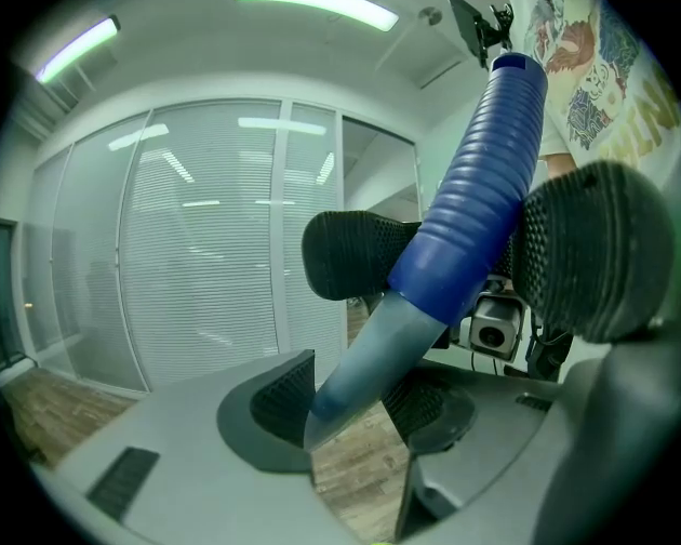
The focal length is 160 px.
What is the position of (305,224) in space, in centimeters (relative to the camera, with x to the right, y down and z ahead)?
(-26.7, -36.5, 119.7)

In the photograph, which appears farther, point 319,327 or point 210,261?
point 319,327

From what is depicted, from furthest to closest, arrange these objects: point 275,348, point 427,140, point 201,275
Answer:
point 427,140 > point 275,348 > point 201,275

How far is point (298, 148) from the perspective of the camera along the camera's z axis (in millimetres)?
1120

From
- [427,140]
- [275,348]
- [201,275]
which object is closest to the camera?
[201,275]

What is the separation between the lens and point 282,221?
1132mm

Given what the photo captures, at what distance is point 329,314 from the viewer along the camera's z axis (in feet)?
4.31

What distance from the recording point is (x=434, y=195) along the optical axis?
1476 millimetres

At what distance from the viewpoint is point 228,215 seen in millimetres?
992

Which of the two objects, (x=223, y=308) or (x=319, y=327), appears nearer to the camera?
(x=223, y=308)

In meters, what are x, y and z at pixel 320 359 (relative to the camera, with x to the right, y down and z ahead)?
(-0.174, 0.750, 1.307)

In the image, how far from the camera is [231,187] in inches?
38.56

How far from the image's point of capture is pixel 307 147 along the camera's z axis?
45.06 inches

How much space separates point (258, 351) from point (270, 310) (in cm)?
34.8

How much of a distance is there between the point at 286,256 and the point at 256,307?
0.43 metres

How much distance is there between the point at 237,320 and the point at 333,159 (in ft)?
4.91

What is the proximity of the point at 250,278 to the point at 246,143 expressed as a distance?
3.449ft

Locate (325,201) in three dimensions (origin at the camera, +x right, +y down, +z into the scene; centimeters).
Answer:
(-11.8, -56.7, 124.2)

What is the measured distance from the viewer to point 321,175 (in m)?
1.21

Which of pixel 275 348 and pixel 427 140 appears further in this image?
pixel 427 140

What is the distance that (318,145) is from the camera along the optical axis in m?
1.18

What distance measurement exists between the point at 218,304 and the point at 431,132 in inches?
101.36

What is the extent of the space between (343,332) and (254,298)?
774mm
